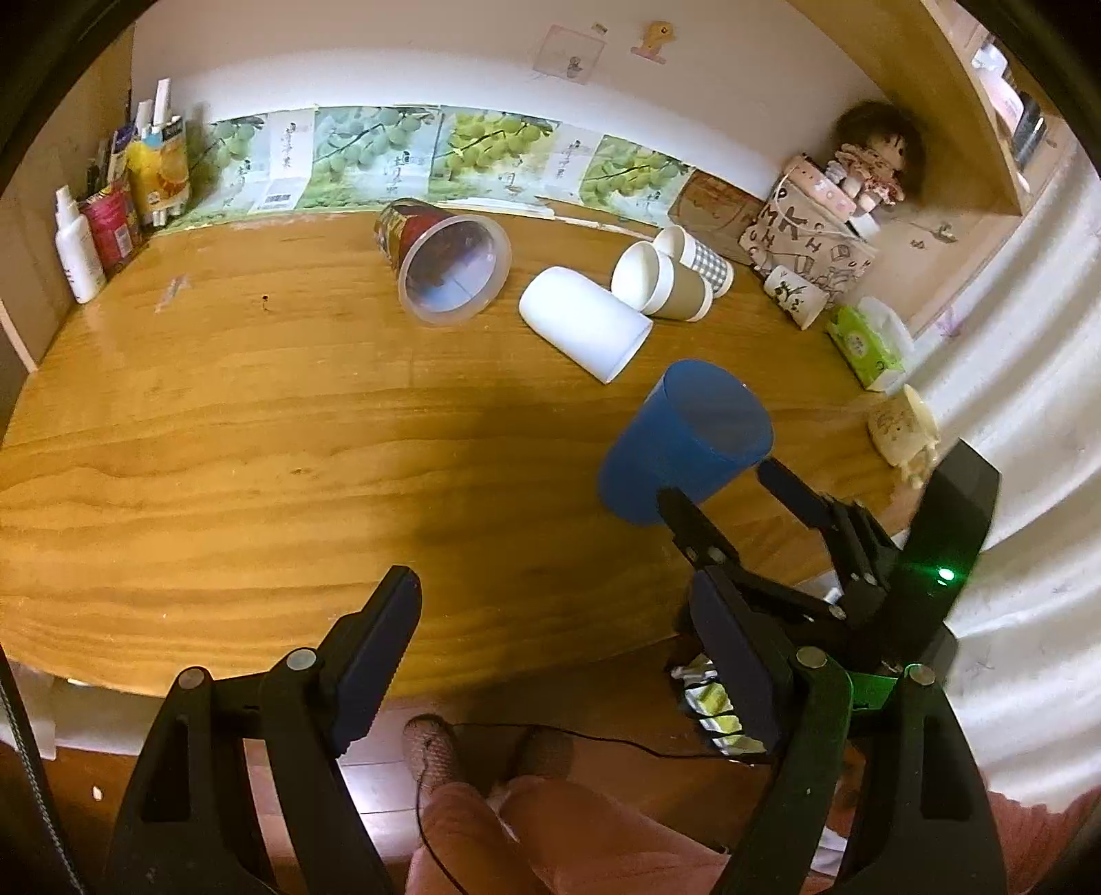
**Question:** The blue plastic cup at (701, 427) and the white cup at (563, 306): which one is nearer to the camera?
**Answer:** The blue plastic cup is nearer the lens.

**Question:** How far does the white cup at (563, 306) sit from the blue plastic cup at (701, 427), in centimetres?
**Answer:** Just about 15.1 centimetres.

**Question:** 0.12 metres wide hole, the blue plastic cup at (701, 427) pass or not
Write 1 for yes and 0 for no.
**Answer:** 1

